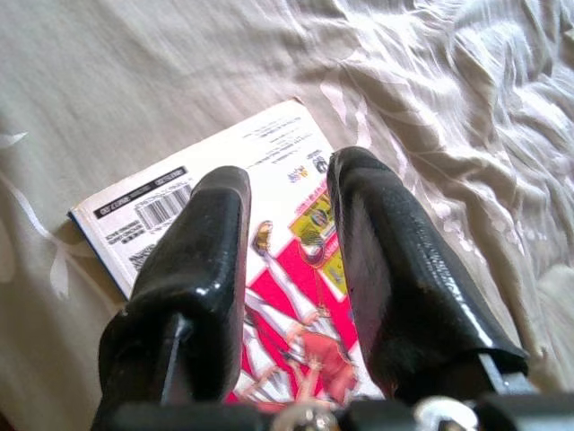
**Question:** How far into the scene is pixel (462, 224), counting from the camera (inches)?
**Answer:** 11.0 in

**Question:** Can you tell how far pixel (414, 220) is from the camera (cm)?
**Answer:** 6.5 cm

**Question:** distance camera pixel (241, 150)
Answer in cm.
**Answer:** 21.5 cm

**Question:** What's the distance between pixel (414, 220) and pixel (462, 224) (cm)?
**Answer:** 24.4 cm

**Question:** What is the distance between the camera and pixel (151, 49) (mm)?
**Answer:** 209 mm

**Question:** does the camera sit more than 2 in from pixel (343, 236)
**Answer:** yes

